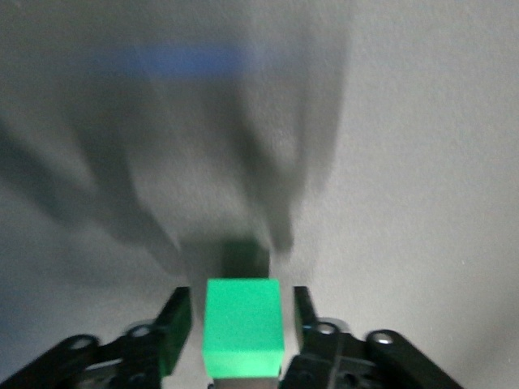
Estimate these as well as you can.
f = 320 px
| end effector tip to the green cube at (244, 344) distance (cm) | 5.0 |
